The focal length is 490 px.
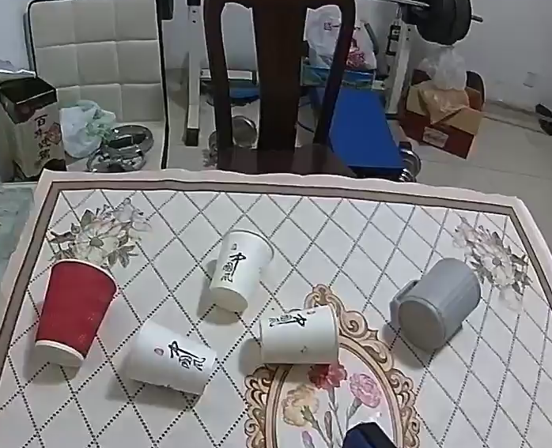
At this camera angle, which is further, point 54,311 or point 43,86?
point 43,86

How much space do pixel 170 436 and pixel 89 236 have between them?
0.333 meters

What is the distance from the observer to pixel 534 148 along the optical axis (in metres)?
2.600

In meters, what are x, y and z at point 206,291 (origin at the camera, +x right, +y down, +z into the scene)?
(-0.091, 0.089, 0.636)

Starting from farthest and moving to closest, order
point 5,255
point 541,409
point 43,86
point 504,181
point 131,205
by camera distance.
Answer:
point 504,181 > point 43,86 > point 131,205 > point 5,255 > point 541,409

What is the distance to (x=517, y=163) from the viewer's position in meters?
2.426

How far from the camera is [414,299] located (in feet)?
1.931

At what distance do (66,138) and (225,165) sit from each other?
465mm

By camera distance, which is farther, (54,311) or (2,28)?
(2,28)

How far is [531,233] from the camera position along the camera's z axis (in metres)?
0.830

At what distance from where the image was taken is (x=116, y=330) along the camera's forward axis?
1.874 ft

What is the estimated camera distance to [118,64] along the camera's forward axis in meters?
1.356

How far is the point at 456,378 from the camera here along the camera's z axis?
59.0 cm

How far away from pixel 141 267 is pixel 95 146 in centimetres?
77.5

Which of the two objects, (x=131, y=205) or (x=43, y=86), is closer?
(x=131, y=205)

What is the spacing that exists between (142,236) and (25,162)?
63.9 cm

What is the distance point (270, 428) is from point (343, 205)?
0.401 m

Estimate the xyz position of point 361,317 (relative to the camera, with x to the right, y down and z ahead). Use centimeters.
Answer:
(11.7, 12.1, 64.0)

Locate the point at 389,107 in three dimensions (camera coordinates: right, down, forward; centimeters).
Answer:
(59.5, -58.5, 238.1)

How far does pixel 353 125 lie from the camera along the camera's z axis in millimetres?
1912

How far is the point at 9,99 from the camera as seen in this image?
1.023 m

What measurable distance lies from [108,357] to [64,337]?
0.228ft

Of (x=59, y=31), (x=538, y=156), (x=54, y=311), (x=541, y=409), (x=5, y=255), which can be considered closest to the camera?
(x=54, y=311)
